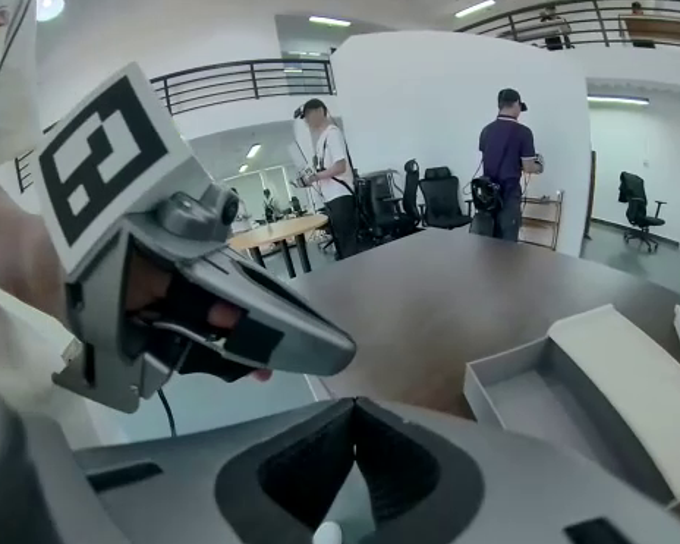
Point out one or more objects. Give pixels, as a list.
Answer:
- box (648,392)

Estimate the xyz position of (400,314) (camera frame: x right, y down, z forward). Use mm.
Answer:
(126, 88, 438)

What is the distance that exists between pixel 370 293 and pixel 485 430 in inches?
19.23

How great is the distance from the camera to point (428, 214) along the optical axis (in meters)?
2.62

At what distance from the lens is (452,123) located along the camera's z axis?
89.05 inches

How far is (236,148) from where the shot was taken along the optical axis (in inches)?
145.02

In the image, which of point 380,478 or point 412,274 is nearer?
point 380,478

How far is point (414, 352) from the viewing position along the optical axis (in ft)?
1.09

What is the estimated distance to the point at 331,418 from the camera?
7.8 cm

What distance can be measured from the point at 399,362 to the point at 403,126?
136.05 inches

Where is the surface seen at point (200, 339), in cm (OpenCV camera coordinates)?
(-6.6, 3.0, 9.1)

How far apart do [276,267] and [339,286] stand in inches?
110.26

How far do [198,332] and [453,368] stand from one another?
1.069ft

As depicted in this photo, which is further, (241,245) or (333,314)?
(241,245)

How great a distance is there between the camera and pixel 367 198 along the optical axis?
301.9cm

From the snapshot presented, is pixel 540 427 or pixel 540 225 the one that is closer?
pixel 540 427

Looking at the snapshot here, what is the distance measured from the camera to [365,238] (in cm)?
335.0

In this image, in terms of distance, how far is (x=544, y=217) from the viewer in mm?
1743
